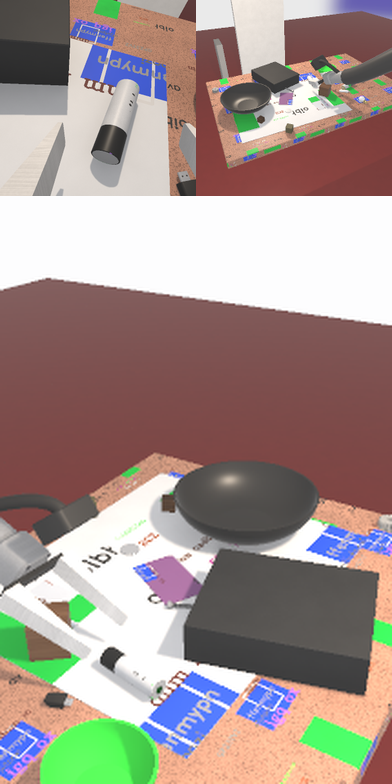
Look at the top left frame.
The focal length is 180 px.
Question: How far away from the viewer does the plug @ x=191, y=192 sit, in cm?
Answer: ~12.1 cm

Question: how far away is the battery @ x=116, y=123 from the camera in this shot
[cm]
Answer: ~12.8 cm

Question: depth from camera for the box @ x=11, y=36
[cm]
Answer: ~12.6 cm

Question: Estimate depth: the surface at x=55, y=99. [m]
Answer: ~0.156 m

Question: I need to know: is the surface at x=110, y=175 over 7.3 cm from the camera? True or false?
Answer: true

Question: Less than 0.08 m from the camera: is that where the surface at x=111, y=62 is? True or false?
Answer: false

